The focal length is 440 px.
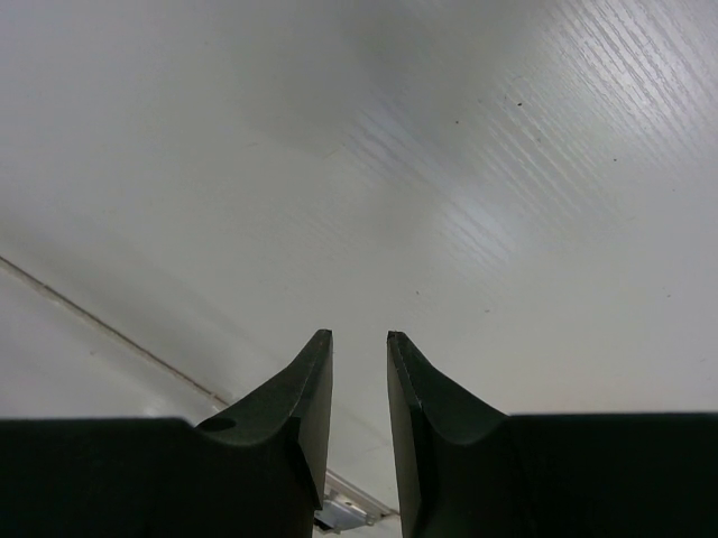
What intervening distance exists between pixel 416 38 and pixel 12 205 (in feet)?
0.971

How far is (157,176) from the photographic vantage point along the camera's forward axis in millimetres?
253

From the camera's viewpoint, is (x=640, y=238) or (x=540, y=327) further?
(x=540, y=327)

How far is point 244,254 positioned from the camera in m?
0.275

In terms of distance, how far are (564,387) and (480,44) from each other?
0.683 ft

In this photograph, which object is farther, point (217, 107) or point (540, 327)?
point (540, 327)

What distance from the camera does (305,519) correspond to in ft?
0.292

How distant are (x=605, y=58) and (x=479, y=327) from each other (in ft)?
0.499

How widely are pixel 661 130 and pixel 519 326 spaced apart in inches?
4.83

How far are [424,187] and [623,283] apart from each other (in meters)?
0.111

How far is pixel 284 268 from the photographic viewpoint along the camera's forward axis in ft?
0.896

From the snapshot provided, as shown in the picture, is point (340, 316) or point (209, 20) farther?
point (340, 316)

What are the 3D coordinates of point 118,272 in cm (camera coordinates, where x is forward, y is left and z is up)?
(31.7, 18.0, 0.1)

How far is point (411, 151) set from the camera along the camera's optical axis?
206mm

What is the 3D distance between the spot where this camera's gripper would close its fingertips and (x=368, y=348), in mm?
154

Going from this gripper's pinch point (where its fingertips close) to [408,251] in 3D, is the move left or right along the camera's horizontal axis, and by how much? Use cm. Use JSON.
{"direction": "right", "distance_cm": 2.5}

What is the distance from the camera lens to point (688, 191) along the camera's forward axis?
185 millimetres

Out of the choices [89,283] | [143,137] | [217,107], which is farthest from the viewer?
[89,283]

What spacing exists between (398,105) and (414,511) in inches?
6.38

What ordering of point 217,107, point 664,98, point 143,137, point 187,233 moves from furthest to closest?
1. point 187,233
2. point 143,137
3. point 217,107
4. point 664,98

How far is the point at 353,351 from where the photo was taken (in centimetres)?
30.6

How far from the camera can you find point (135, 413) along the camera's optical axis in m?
0.446

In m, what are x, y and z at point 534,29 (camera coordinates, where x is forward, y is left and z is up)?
(0.164, -0.063, 0.092)

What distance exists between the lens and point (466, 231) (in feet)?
0.738

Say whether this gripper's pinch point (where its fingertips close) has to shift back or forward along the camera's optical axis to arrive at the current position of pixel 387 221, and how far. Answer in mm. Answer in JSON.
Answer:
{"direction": "forward", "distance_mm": 84}

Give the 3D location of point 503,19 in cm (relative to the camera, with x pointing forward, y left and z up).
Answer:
(16.4, -5.1, 9.6)

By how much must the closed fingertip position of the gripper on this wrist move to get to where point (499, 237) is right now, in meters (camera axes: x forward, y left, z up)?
(0.073, -0.069, 0.040)
